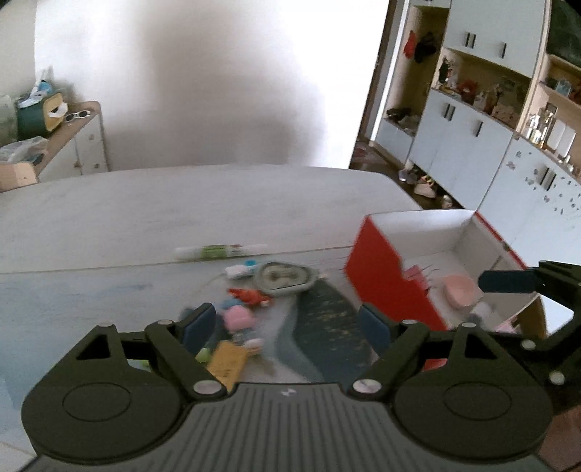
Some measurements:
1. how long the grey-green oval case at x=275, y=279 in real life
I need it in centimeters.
7.8 cm.
